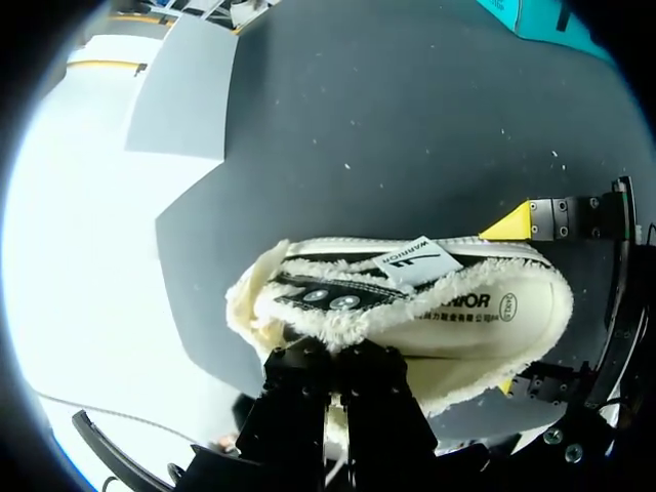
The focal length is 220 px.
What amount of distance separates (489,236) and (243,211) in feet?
0.772

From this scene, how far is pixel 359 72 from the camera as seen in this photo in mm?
144

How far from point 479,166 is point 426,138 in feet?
0.140

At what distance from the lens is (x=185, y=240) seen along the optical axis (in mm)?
326

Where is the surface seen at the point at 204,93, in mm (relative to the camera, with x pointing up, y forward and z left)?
(215, 195, 176)

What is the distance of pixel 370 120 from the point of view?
149mm

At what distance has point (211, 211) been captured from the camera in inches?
10.51

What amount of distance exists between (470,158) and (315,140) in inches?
5.12

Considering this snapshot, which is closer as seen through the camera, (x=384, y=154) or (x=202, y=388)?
(x=384, y=154)

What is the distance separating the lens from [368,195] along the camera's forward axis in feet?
0.525

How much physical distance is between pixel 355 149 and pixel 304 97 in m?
0.085

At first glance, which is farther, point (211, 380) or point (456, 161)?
point (211, 380)

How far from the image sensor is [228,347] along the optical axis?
11.82 inches

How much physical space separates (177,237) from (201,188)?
0.141 m

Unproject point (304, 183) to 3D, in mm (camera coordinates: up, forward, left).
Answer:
(61, 186, 26)

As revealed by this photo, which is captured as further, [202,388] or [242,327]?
[202,388]

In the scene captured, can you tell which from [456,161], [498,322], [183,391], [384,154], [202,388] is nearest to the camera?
[498,322]

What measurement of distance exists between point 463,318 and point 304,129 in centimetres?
20.0

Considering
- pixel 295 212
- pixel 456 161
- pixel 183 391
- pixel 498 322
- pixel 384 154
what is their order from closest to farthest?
pixel 498 322 < pixel 456 161 < pixel 384 154 < pixel 295 212 < pixel 183 391

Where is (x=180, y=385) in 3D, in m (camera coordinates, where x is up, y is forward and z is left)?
(-0.872, 0.939, 0.997)

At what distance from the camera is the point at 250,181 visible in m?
0.221

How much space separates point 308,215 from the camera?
0.189 metres

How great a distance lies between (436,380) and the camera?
10.1 centimetres
